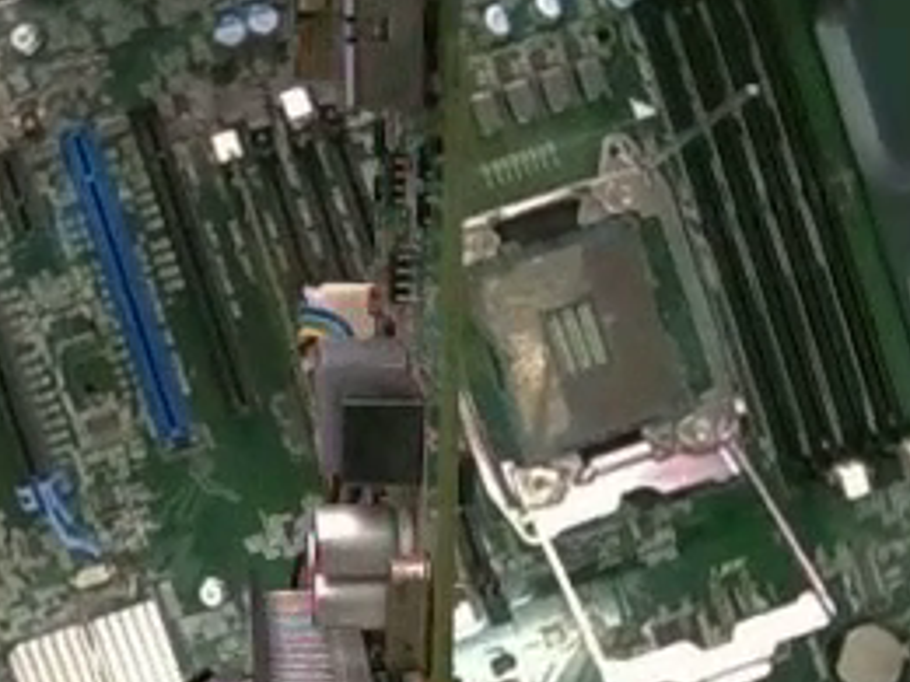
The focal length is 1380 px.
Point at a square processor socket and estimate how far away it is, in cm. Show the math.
Position in the image: (568, 306)
Edges: (549, 237), (611, 441)
Apparent size = √((611 - 549)² + (441 - 237)²) = 213 px
True size ≈ 6.0 cm
Depth = focal length · true size / apparent size = 1380 · 6.0 / 213 = 38.9 cm
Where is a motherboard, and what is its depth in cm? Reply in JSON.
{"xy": [33, 246], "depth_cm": 38.8}
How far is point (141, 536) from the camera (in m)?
0.390
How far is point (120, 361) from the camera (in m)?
0.390
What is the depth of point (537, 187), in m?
0.389
